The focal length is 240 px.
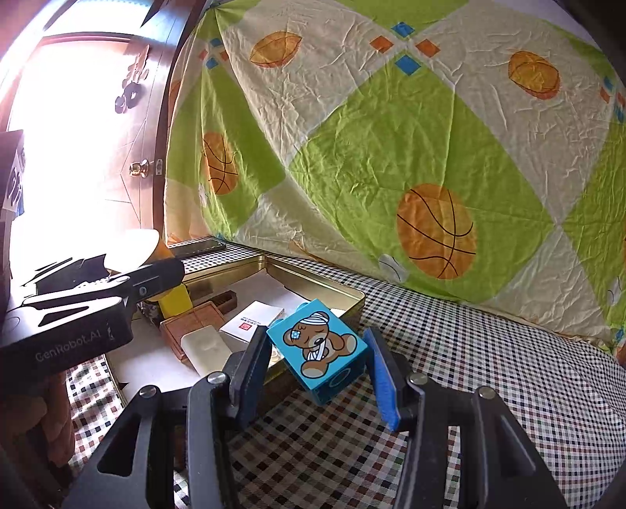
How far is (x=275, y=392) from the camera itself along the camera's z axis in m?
0.176

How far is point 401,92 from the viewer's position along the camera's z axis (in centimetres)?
31.8

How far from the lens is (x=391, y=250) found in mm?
420

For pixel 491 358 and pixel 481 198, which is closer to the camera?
pixel 491 358

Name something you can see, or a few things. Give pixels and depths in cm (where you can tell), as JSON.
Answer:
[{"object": "bandaged bear", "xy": [319, 351], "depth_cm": 10.0}, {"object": "white card", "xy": [252, 319], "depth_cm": 25.4}, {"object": "brown box", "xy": [195, 325]}, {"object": "white bar", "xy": [205, 347], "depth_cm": 19.2}, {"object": "yellow cube", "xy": [176, 302], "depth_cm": 22.6}]

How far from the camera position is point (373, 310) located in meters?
0.367

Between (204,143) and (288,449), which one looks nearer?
(288,449)

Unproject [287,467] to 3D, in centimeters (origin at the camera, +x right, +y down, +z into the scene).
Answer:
(-2.0, 14.2, 12.8)

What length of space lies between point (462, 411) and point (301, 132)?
0.485 meters

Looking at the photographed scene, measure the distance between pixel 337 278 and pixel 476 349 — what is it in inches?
11.07

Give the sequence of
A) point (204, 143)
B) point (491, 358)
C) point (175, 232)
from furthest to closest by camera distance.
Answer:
point (175, 232) → point (204, 143) → point (491, 358)

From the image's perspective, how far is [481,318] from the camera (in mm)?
366

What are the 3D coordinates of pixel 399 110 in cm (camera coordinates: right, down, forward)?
(14.4, -27.6, 33.2)

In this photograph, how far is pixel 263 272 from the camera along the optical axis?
40.0cm

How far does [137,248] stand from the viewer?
0.125 m

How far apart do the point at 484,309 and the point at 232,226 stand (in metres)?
0.581

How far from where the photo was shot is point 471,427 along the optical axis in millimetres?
52

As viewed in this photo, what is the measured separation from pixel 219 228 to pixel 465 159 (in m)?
0.569
